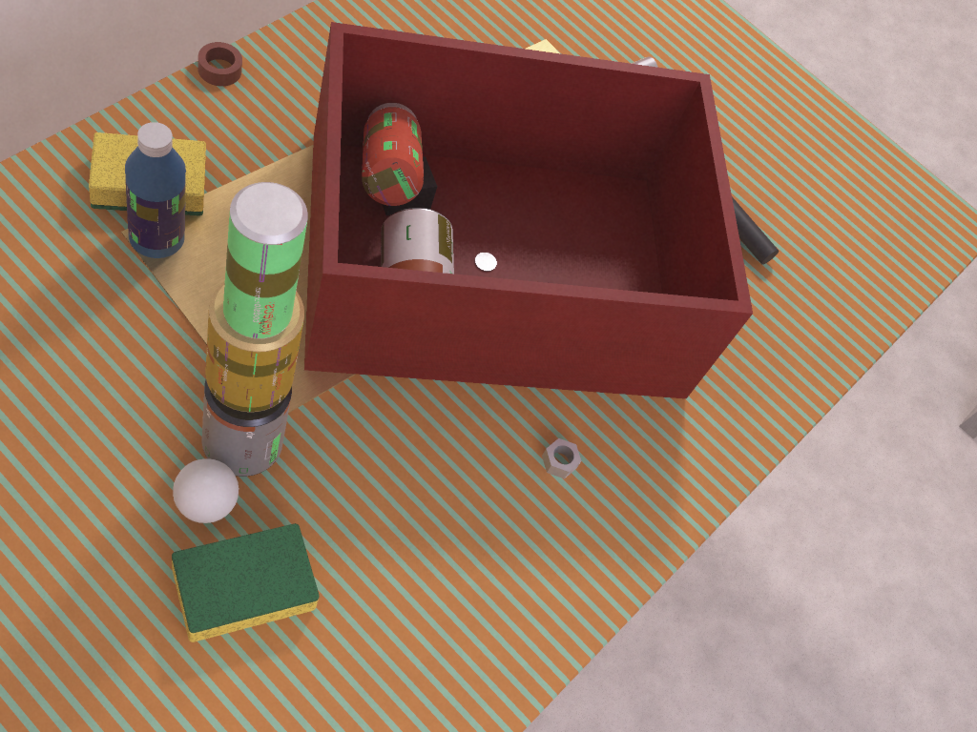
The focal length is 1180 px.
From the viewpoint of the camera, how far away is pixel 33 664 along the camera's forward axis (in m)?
0.970

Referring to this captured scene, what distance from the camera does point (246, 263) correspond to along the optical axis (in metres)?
0.827

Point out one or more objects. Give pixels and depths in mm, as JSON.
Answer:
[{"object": "can", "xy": [250, 360], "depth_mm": 924}, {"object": "jar", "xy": [392, 155], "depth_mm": 1140}]

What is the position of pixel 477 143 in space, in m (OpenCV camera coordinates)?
(-0.012, -0.247, 1.314)

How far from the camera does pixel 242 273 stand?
0.839m

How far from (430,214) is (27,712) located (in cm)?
58.6

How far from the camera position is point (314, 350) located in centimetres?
112.8

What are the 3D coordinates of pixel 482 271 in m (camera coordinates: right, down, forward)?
(-0.007, -0.102, 1.265)

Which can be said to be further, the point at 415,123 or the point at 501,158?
the point at 501,158

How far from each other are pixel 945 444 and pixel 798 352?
3.337ft

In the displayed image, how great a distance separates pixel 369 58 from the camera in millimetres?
1195

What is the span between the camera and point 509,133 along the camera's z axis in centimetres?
130.3

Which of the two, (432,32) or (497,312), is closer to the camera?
(497,312)

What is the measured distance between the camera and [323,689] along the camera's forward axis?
101.3 cm

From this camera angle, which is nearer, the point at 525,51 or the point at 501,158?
the point at 525,51

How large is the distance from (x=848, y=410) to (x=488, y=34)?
1.095 m

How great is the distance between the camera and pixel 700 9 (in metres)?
1.567

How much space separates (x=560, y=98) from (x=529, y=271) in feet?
0.610
